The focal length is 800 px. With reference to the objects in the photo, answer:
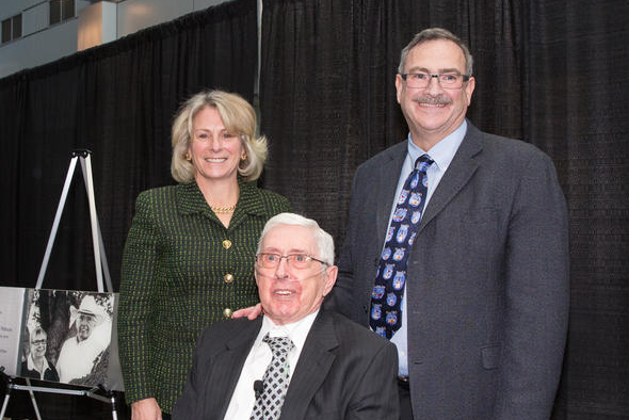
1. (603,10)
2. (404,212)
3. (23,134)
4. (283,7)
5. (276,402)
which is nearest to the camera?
(276,402)

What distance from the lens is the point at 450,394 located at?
1907 mm

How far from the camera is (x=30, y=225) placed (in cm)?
588

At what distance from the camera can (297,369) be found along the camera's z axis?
1.76 m

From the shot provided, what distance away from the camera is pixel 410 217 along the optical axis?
2047mm

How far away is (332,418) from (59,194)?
4332 mm

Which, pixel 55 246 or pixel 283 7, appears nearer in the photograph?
pixel 283 7

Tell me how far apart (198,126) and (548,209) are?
41.3 inches

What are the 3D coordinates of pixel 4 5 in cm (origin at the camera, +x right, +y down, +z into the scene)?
(-297, -196, 744)

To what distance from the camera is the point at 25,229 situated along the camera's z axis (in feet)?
19.5

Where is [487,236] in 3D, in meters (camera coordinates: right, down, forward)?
(0.40, 0.06, 1.93)

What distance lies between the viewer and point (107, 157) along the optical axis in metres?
5.19

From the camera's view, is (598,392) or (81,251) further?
(81,251)

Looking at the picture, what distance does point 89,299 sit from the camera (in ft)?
9.97

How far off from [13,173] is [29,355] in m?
3.40

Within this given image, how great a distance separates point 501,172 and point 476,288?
28 cm

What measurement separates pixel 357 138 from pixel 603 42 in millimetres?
1111

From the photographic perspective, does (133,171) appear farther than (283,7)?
Yes

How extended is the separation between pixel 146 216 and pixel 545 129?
1.51m

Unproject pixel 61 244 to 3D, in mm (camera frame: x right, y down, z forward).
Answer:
(-1802, 246, 5521)

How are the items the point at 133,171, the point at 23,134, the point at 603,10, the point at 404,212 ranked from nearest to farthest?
the point at 404,212 < the point at 603,10 < the point at 133,171 < the point at 23,134

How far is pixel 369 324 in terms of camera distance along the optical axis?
2112mm

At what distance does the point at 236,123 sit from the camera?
2.43m
